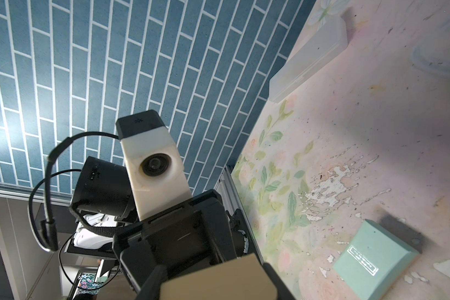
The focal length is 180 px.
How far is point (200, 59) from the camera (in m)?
0.525
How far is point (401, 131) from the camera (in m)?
0.243
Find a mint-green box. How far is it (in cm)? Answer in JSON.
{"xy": [377, 256], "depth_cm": 21.4}
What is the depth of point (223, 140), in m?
0.675
